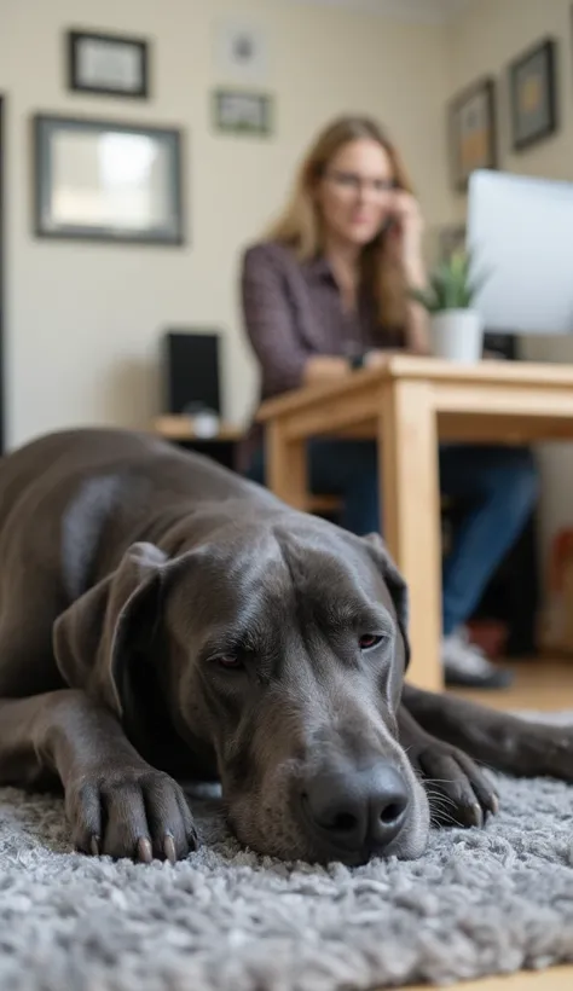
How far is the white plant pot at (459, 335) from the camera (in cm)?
219.7
